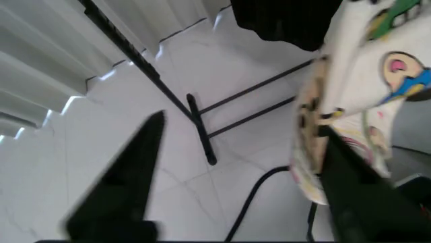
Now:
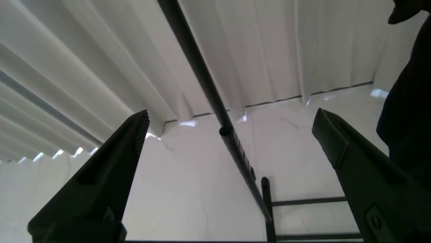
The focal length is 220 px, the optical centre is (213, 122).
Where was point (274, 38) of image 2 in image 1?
out of view
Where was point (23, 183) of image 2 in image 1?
out of view
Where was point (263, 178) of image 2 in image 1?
[188, 95]
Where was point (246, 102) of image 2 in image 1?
[158, 37]
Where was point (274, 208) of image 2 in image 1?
[202, 115]
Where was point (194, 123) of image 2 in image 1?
[114, 73]
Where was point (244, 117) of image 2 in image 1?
[160, 51]
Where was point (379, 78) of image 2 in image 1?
out of view
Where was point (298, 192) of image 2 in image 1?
[218, 96]
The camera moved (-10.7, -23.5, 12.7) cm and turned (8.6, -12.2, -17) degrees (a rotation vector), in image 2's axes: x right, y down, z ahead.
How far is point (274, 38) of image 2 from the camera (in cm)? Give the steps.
Match in image 1: out of view, so can't triangulate
Estimated depth ≈ 97.7 cm
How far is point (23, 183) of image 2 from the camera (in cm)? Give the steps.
Match in image 1: out of view, so can't triangulate
Estimated depth ≈ 154.7 cm
